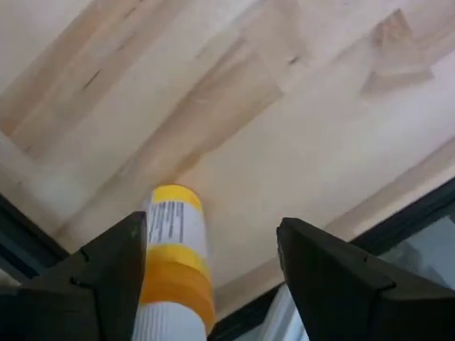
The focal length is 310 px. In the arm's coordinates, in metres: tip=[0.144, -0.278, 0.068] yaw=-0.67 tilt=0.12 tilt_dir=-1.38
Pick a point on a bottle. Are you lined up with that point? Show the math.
Bottle: at (172, 256)
Spot straight below the gripper: (196, 162)
Error right in the image ≈ -0.016 m
Error up in the image ≈ -0.012 m
Image right, in the arm's axes = (cos(yaw), sin(yaw)) = (cos(-0.67), sin(-0.67)) = (0.784, -0.621)
Image up, in the arm's axes = (-sin(yaw), cos(yaw)) = (0.621, 0.784)
Move = error right × image right + error up × image up = -0.016 × (0.784, -0.621) + (-0.012) × (0.621, 0.784) = (-0.020, 0.001) m
Target = tip + move = (0.144, -0.278) + (-0.020, 0.001) = (0.124, -0.277) m
Length of the move = √((-0.020)² + 0.001²) = 0.02002 m
Lined up (within 0.02 m)? 0.02002 ≥ 0.02, so no
